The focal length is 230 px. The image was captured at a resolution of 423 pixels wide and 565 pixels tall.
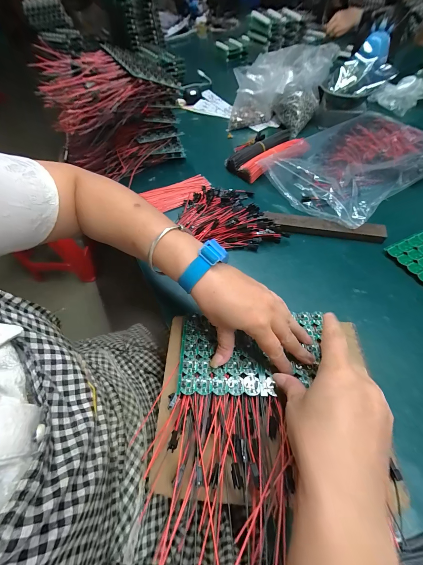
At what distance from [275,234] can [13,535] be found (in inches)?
16.49

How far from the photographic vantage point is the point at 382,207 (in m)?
0.45

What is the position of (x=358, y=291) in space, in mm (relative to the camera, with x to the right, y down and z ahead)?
(225, 14, 350)

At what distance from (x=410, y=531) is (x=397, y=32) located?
3.854 ft

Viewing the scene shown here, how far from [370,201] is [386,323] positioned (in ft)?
0.75

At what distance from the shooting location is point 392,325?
317mm

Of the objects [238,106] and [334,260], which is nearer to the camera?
[334,260]

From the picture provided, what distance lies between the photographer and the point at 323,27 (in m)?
1.14

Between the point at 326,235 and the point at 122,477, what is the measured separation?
1.518ft

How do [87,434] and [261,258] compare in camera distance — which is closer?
[87,434]

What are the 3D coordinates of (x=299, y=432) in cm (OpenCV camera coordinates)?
(6.7, 11.3, 17.3)

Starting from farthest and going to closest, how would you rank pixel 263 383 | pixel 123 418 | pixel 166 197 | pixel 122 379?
1. pixel 166 197
2. pixel 122 379
3. pixel 123 418
4. pixel 263 383

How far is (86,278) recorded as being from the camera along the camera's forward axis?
1.26m

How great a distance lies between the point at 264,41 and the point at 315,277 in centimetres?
102.7

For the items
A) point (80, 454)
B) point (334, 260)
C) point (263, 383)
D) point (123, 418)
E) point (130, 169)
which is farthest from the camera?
point (130, 169)

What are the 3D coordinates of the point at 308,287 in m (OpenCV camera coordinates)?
(0.154, 0.007, 0.363)

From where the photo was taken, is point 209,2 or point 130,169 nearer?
point 130,169

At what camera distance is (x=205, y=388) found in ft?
0.88

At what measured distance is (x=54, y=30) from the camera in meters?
1.03

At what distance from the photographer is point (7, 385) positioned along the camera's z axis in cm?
15.6

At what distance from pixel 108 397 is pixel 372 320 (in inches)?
15.05

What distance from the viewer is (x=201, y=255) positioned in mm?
245

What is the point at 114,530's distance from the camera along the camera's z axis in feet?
0.82
